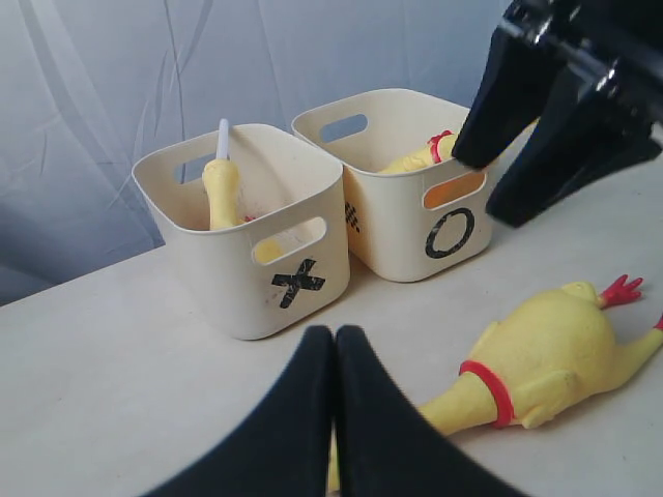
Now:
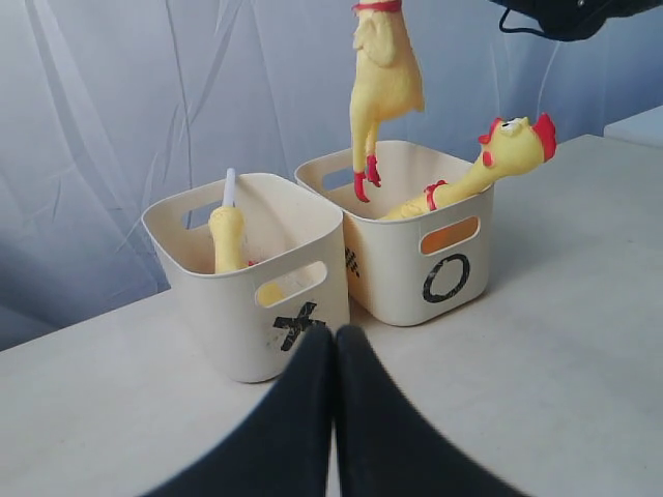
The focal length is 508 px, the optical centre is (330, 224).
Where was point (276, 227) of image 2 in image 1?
[272, 181]
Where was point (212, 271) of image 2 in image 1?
[207, 228]
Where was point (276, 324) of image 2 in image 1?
[274, 282]
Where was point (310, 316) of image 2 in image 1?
[309, 273]
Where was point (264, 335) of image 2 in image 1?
[263, 293]
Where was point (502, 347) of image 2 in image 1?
[506, 303]
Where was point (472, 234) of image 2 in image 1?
[478, 187]
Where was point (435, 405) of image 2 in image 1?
[437, 362]
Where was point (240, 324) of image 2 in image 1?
[237, 282]
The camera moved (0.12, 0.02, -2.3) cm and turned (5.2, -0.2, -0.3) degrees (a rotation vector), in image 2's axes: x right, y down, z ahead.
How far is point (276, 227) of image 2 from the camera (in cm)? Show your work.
In image 1: (272, 181)
Lens distortion: small
Without the rotation = (272, 181) rotated by (-5.2, 0.2, 0.3) degrees = (274, 227)
Disparity in x = 274 − 276 = -2 px, too small to triangulate
Depth by eye ≈ 70.8 cm
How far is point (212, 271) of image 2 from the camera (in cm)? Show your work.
In image 1: (207, 228)
Lens distortion: small
Without the rotation = (207, 228) rotated by (-5.2, 0.2, 0.3) degrees = (208, 274)
Disparity in x = 208 − 212 = -4 px, too small to triangulate
Depth by eye ≈ 70.6 cm
